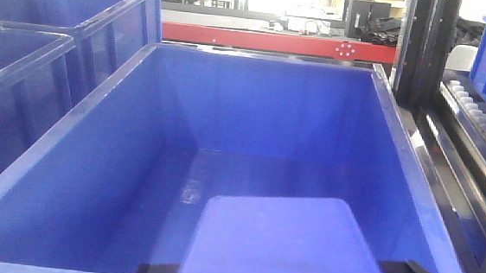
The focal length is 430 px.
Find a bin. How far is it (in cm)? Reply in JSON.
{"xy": [188, 126], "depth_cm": 70.1}
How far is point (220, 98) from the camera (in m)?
0.676
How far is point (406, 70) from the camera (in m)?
0.982
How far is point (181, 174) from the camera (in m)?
0.656
